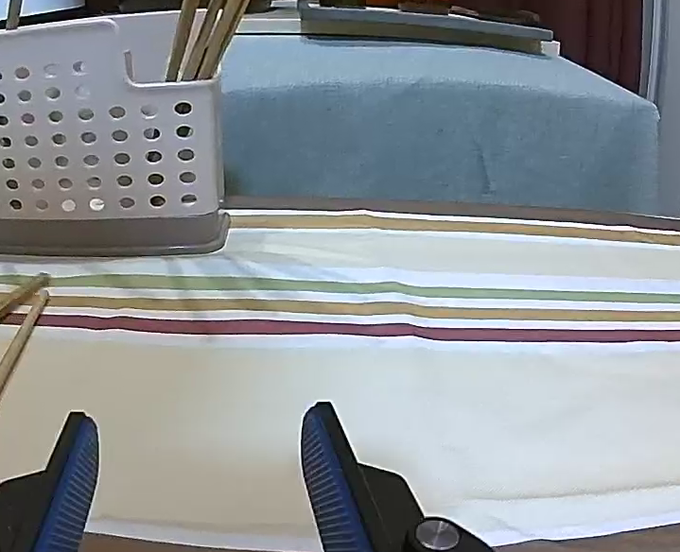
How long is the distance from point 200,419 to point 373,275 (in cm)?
15.0

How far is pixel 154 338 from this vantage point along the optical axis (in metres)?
0.266

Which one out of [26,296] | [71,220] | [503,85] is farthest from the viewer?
[503,85]

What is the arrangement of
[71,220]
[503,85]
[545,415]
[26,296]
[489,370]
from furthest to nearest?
[503,85], [71,220], [26,296], [489,370], [545,415]

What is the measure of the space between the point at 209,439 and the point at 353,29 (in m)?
0.510

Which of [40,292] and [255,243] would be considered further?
[255,243]

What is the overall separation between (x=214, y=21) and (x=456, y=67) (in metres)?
0.327

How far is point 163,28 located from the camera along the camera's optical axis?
338 millimetres

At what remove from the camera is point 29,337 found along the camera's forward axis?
25.6cm

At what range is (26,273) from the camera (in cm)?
31.5

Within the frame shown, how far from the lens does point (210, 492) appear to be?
18.6 cm

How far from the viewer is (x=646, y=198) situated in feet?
1.862

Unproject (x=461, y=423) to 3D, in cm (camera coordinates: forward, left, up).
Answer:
(22.8, -5.1, -5.9)

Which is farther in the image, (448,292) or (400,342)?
(448,292)

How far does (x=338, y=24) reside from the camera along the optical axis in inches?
23.16

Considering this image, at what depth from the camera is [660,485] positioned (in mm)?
198

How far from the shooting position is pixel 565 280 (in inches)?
13.75

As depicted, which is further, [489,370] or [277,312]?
[277,312]

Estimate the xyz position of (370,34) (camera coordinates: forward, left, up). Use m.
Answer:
(0.599, -0.043, 0.261)

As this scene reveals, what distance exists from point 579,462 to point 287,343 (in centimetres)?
14.3

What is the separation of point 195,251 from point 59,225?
0.294 feet

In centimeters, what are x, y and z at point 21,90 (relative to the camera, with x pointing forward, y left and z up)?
(29.1, 18.2, 11.2)

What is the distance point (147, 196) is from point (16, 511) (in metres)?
0.279
